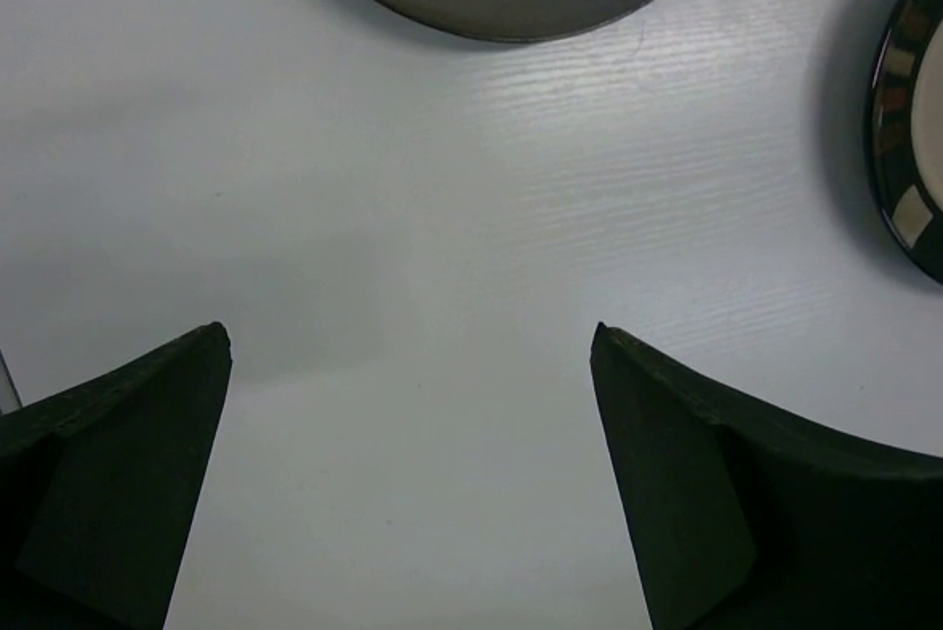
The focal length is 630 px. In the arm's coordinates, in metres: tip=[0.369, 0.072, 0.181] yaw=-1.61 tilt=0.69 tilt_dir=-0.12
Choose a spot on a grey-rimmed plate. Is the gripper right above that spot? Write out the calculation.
Grey-rimmed plate: pixel (570, 4)
Going straight down, the gripper lands at: (401, 235)
Offset right in the picture: about 0.076 m
Offset up in the picture: about 0.105 m
Picture right, in the arm's axes = (cos(yaw), sin(yaw)) = (cos(-1.61), sin(-1.61)) = (-0.039, -0.999)
Picture up, in the arm's axes = (-sin(yaw), cos(yaw)) = (0.999, -0.039)
Move = offset right * picture right + offset up * picture up = 0.076 * (-0.039, -0.999) + 0.105 * (0.999, -0.039) = (0.102, -0.080) m
New position = tip + move = (0.369, 0.072) + (0.102, -0.080) = (0.471, -0.008) m
Distance to move = sqrt(0.102^2 + (-0.080)^2) = 0.130 m
Lined up (within 0.02 m)? 0.130 >= 0.02, so no
